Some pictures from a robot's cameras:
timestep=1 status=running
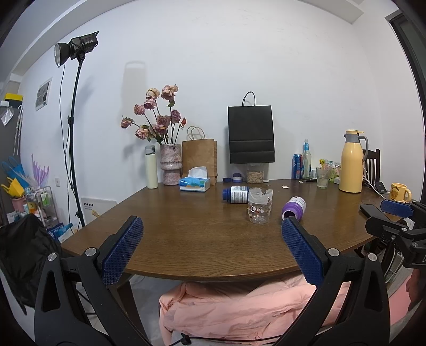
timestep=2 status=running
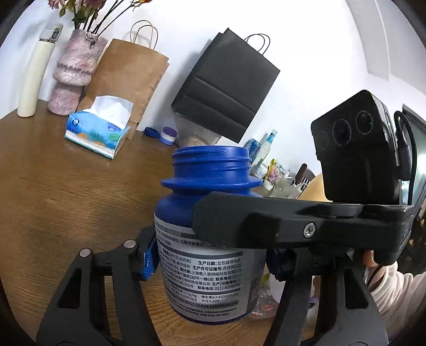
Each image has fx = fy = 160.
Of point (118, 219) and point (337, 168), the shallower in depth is point (337, 168).
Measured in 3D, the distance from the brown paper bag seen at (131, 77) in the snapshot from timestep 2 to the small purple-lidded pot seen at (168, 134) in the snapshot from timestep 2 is 0.24 m.
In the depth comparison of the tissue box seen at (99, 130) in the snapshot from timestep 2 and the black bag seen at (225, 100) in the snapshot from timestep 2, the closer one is the tissue box.
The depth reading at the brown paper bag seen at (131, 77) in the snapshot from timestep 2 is 0.37 m.
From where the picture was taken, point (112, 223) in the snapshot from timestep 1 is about 0.42 m away.
